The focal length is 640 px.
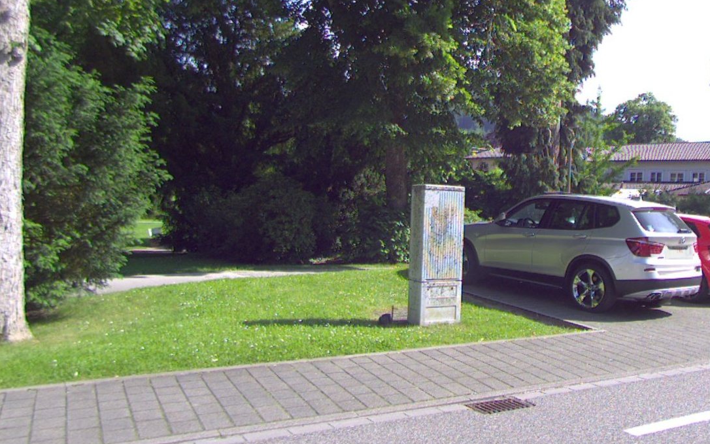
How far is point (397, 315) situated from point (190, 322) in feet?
8.06

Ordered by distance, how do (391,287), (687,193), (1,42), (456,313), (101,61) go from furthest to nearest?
(687,193)
(101,61)
(391,287)
(456,313)
(1,42)

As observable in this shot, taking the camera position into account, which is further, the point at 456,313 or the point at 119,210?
the point at 119,210

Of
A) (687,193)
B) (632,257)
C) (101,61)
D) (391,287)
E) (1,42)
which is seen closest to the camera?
(1,42)

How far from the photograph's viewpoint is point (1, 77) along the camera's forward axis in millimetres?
7092

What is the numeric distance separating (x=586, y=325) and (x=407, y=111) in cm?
1337

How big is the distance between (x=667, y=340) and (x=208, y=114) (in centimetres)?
2135

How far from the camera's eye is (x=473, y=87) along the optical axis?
58.0ft

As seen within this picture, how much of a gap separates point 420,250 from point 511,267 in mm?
3277

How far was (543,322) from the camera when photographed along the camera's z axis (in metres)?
7.94

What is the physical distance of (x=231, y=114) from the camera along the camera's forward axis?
2766 cm

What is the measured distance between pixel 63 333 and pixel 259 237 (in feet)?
40.1

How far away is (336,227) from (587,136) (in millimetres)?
19135

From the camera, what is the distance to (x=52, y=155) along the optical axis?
27.1 feet

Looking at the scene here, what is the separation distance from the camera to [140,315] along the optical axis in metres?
8.63

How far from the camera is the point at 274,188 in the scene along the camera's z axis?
762 inches

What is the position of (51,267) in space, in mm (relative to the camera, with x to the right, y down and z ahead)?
(-3846, 552, 8708)

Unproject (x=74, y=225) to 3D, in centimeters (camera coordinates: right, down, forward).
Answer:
(-372, 4, 905)

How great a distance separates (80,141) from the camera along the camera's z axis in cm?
865

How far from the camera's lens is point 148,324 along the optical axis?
7.86 meters

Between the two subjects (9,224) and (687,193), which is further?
(687,193)

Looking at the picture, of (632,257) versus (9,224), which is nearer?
(9,224)

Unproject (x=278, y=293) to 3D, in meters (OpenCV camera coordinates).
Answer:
(-1.08, 1.00, 9.58)
